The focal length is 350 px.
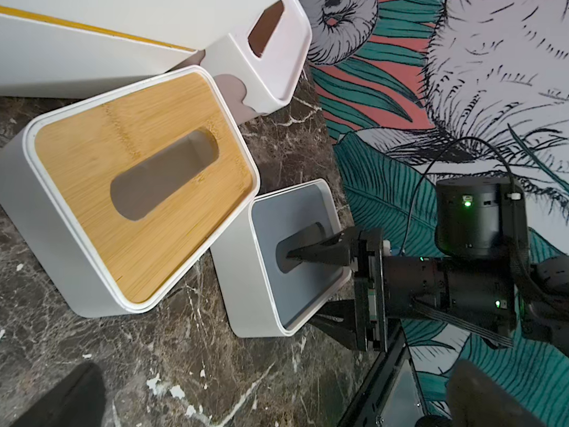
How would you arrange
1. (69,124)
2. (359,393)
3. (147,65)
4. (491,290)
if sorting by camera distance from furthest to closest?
(359,393) → (491,290) → (147,65) → (69,124)

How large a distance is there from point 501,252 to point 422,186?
1.180ft

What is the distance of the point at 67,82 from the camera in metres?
0.23

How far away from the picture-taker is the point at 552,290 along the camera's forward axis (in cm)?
27.4

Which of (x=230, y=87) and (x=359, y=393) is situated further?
(x=359, y=393)

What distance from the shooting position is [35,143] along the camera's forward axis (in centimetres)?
18.1

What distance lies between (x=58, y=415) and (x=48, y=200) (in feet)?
0.46

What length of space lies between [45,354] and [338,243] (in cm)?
24.0

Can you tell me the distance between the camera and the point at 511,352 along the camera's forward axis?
2.058 feet

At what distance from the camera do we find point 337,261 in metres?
0.34

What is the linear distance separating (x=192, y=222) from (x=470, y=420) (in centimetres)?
21.1

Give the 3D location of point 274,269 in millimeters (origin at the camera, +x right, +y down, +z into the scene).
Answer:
(-10, 47, 334)

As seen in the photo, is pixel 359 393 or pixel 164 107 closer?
pixel 164 107

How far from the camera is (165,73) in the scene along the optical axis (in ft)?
0.88

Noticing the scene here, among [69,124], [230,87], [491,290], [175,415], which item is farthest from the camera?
[230,87]

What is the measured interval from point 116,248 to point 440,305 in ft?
0.89

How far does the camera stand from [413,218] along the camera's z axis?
66.6cm

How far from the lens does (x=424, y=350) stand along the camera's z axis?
70.3 centimetres

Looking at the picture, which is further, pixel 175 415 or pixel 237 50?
pixel 237 50

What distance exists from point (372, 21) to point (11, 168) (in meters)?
0.64

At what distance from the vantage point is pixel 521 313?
0.29m

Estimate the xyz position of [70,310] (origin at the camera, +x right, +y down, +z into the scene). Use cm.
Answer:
(-14.4, 6.0, 23.8)

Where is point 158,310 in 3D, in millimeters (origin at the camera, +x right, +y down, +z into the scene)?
(-102, 72, 291)
